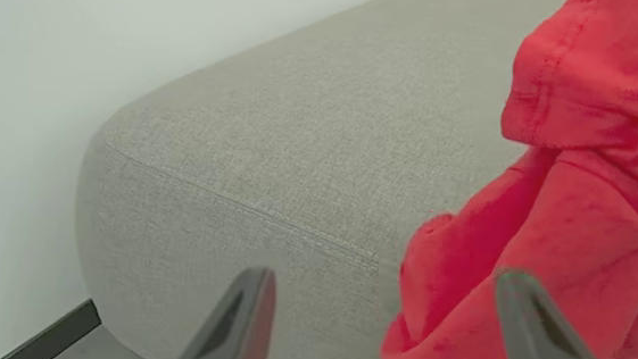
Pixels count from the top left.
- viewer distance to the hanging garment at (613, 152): 19.3 centimeters.
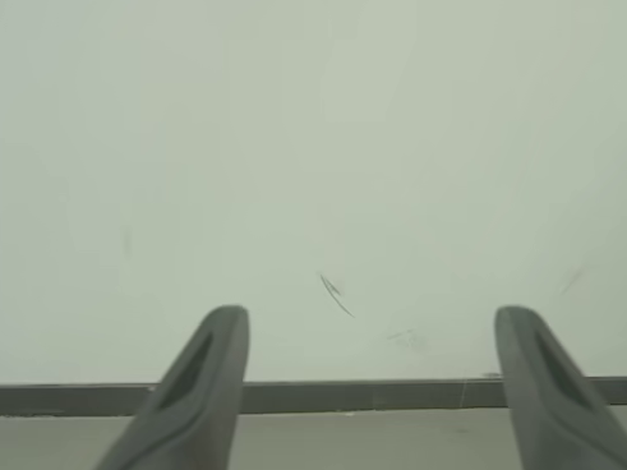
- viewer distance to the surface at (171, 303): 64.1 centimeters.
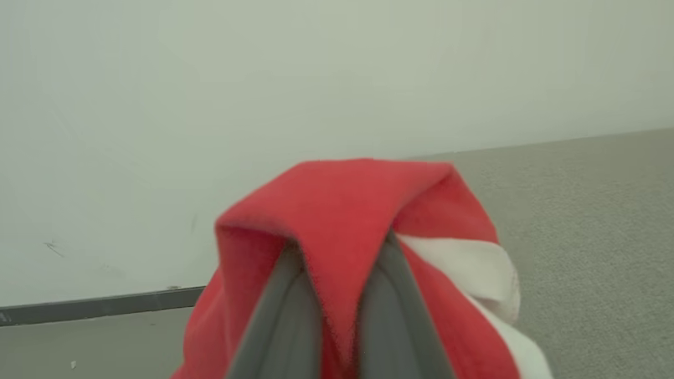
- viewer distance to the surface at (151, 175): 64.6 centimeters.
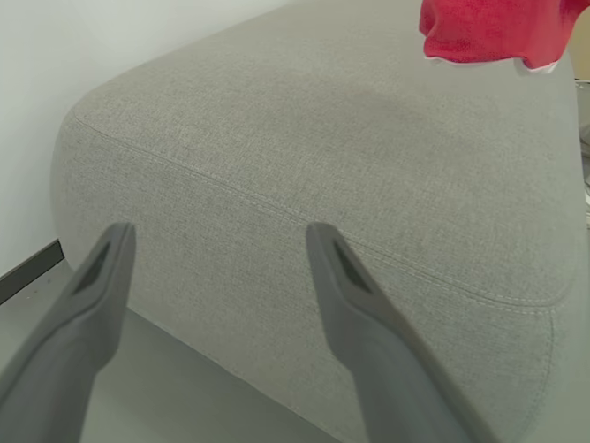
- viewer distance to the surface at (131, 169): 39.3 centimeters.
